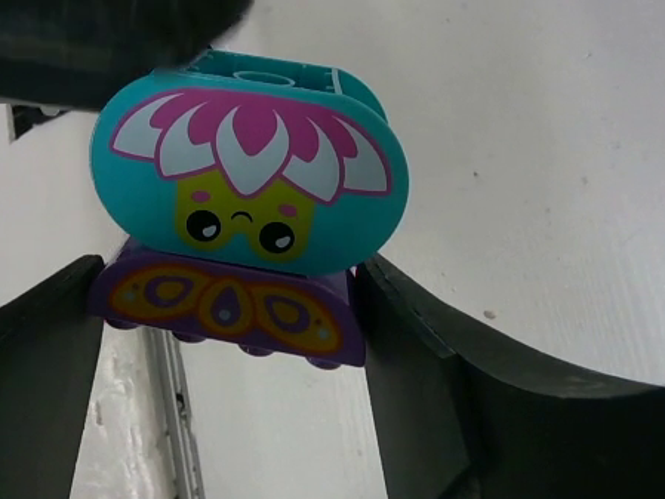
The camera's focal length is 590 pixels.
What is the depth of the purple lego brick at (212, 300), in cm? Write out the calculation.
True span ~ 5.6 cm
Endpoints: (96, 283), (356, 323)
Span in the image = sqrt((356 - 96)**2 + (323 - 283)**2) = 263 px
Distance = focal length * true span / span in the image = 590 * 5.6 / 263 = 12.6 cm
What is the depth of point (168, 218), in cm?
11.9
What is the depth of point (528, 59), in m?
0.279
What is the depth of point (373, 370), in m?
0.126
